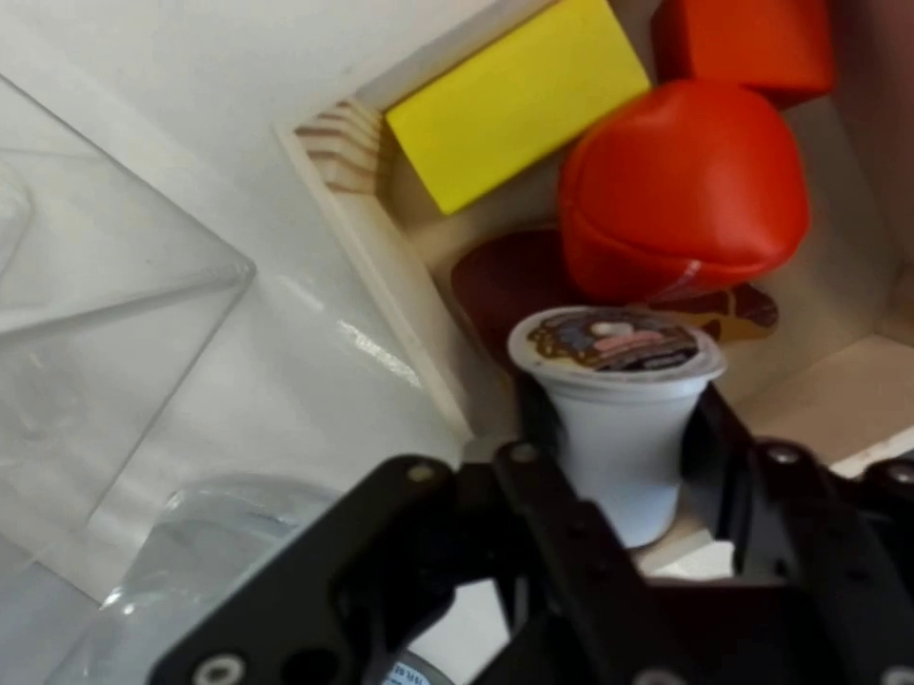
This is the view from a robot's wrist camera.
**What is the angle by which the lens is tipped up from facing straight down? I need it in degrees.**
13

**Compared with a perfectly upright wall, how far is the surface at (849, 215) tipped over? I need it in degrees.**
87

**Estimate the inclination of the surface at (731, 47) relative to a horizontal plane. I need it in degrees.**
9

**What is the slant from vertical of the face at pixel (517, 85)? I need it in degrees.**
88

